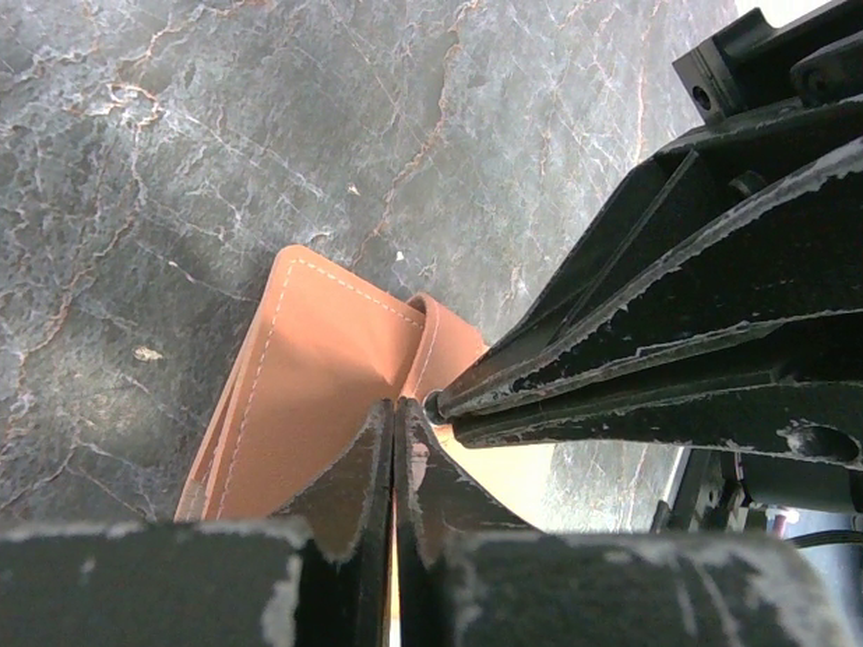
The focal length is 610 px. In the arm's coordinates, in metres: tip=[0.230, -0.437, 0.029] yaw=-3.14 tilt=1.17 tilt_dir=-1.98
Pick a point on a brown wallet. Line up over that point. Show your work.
Brown wallet: pixel (345, 348)
Spot straight below the gripper: (393, 412)
Offset right in the picture ~ -0.012 m
Offset up in the picture ~ 0.015 m
Picture right, in the arm's axes = (cos(yaw), sin(yaw)) = (cos(-3.14), sin(-3.14)) = (-1.000, -0.002)
Picture up, in the arm's axes = (-sin(yaw), cos(yaw)) = (0.002, -1.000)
Move = offset right * picture right + offset up * picture up = -0.012 * (-1.000, -0.002) + 0.015 * (0.002, -1.000) = (0.012, -0.015) m
Goal = tip + move = (0.230, -0.437) + (0.012, -0.015) = (0.242, -0.452) m
Length of the move = sqrt(0.012**2 + (-0.015)**2) = 0.019 m
Lined up to begin with (within 0.02 m)? 0.019 < 0.02, so yes
